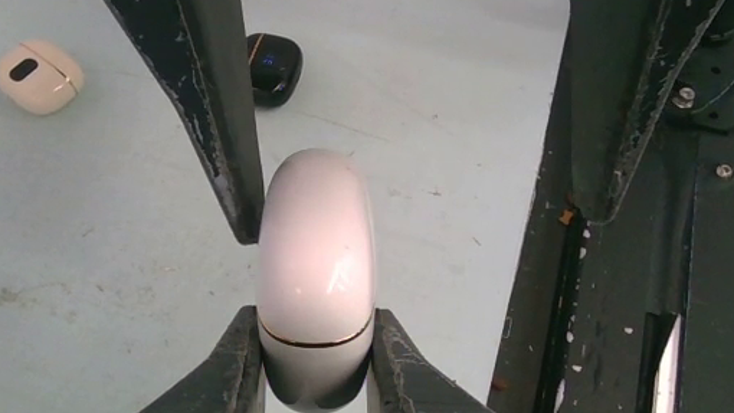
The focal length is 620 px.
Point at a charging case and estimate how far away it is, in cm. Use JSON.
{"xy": [317, 251], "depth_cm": 11.3}
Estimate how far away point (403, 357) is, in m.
0.108
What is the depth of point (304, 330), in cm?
10.9
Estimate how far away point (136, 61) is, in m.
0.421
